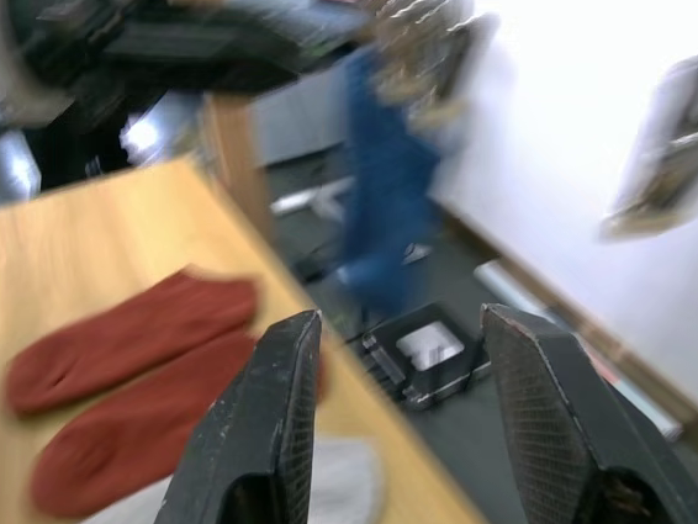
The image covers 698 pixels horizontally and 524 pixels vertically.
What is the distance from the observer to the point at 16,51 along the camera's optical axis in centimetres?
17.7

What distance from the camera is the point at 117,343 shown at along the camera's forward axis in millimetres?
375

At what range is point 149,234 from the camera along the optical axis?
50.6 centimetres

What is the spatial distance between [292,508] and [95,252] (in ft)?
1.614

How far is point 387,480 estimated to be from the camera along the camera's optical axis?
11.16 inches

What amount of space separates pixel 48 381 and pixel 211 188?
0.970 ft

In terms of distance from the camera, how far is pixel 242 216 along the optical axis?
591 millimetres

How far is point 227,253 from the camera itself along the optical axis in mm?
468

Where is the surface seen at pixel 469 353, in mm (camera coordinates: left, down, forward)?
(-268, 205, 1066)

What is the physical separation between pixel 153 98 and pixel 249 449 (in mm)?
165

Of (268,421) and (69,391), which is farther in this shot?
(69,391)

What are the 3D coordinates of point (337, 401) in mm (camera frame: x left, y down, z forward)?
(8, 96, 330)

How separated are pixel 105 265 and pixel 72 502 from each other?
0.798 ft

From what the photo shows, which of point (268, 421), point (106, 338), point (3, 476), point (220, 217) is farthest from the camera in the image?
point (220, 217)

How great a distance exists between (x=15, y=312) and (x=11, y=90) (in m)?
0.315

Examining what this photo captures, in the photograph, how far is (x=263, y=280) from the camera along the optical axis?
43.2cm

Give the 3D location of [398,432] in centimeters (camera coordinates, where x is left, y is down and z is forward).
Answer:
(-3.2, 11.0, 30.9)

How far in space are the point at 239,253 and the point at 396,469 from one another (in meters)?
0.260

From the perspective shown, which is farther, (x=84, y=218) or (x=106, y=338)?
(x=84, y=218)

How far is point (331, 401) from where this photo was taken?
330 mm

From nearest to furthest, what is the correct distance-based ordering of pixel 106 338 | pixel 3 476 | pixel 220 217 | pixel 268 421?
pixel 268 421 < pixel 3 476 < pixel 106 338 < pixel 220 217

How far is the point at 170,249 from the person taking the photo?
0.481 meters

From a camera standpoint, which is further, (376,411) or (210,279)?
(210,279)
